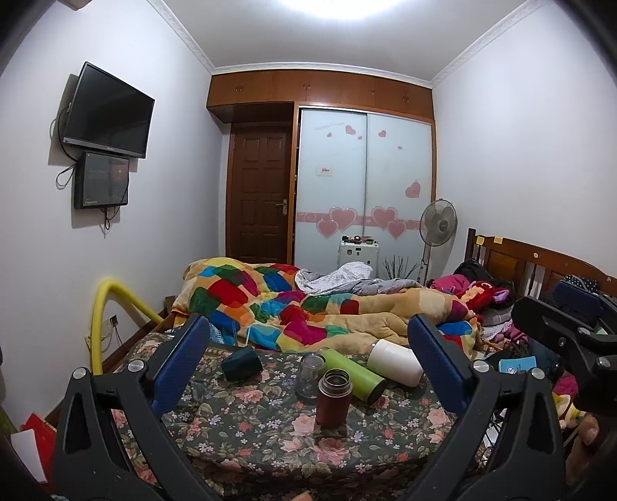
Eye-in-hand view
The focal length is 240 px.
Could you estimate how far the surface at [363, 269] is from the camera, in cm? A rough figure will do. It's roughly 134 centimetres from the lens.
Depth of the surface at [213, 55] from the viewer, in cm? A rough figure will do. I'd say 171 centimetres.
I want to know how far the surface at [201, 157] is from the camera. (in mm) I'd say 2290 millimetres.
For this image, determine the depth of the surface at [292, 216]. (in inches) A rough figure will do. It's roughly 94 inches from the lens.
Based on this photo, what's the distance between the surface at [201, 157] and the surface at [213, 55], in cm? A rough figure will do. Roughly 119 centimetres in a straight line.
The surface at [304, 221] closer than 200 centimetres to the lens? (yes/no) No.
